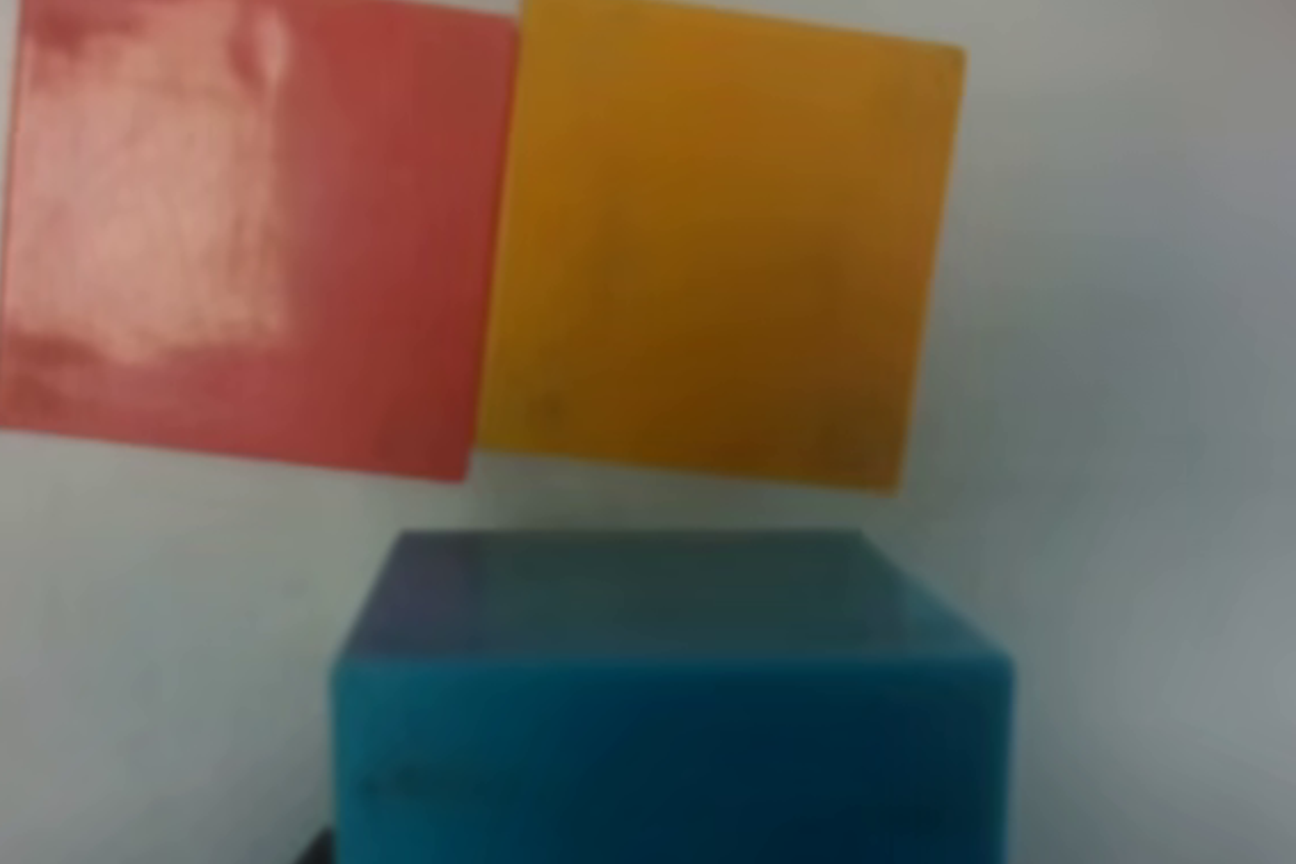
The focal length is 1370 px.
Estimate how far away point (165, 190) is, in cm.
11.9
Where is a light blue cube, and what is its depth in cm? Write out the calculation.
Location: (673, 808)
Opposite edges: (334, 806), (1006, 806)
Apparent size = 1006 − 334 = 672 px
Real size ≈ 4.3 cm
Distance = focal length × real size ÷ apparent size = 1370 × 4.3 ÷ 672 = 8.8 cm
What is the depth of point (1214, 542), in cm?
17.8
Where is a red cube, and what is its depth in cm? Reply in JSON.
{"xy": [252, 229], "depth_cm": 12.0}
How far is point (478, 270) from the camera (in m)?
0.123
